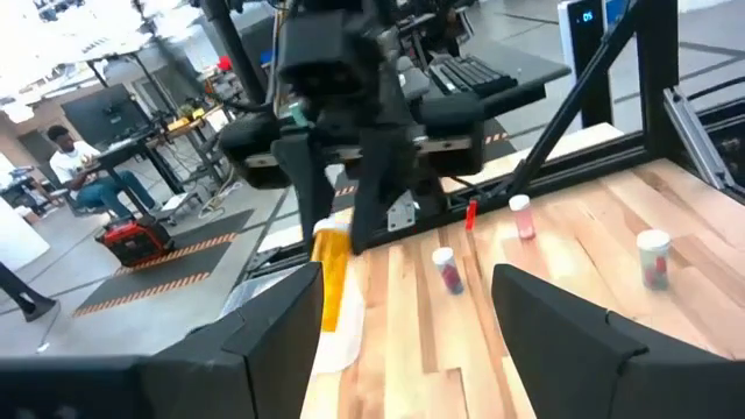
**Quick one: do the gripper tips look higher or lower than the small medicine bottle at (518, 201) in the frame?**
lower

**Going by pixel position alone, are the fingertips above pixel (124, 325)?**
yes

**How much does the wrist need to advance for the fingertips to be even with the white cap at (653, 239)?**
24.4cm

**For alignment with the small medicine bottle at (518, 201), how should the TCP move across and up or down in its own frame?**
right by 18.4cm, down by 10.6cm

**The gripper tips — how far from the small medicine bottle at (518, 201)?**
44.7cm

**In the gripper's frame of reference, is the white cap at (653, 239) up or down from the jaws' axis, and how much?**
down by 9.6cm

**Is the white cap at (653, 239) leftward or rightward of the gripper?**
right

